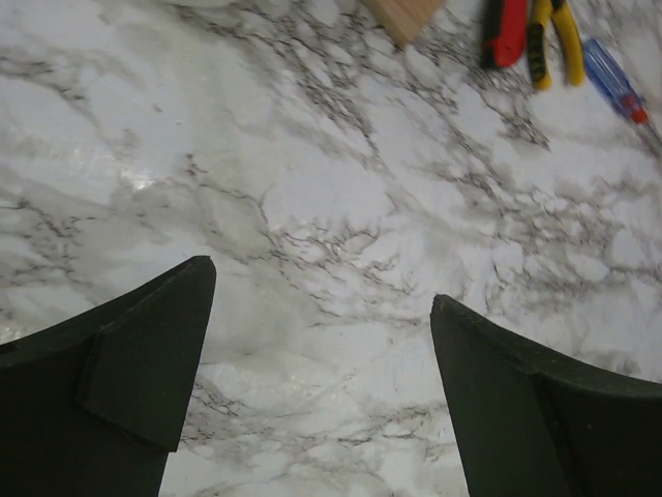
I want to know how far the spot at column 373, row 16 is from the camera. about 0.306 metres
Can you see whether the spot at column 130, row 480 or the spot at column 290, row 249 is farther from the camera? the spot at column 290, row 249
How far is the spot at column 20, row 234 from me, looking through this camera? about 0.217 metres
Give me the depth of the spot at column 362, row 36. about 0.303 metres
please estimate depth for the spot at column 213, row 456 about 0.268 metres
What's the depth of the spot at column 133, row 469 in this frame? about 0.093 metres
